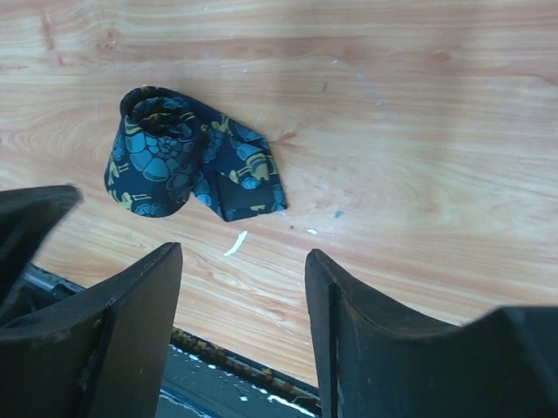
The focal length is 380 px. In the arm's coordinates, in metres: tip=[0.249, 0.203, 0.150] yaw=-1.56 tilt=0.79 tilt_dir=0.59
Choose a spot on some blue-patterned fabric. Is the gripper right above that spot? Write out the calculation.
Blue-patterned fabric: at (184, 151)
Spot straight below the gripper: (343, 192)
Gap right in the picture ≈ -0.096 m
Gap up in the picture ≈ 0.029 m
Picture right, in the arm's axes = (cos(yaw), sin(yaw)) = (cos(-1.56), sin(-1.56)) = (0.011, -1.000)
Picture up, in the arm's axes = (-sin(yaw), cos(yaw)) = (1.000, 0.011)
Move = gap right × picture right + gap up × picture up = -0.096 × (0.011, -1.000) + 0.029 × (1.000, 0.011) = (0.028, 0.096) m
New position = tip + move = (0.249, 0.203) + (0.028, 0.096) = (0.277, 0.299) m
Length of the move = √(0.028² + 0.096²) = 0.100 m
Lined up (within 0.02 m)? 0.100 ≥ 0.02, so no
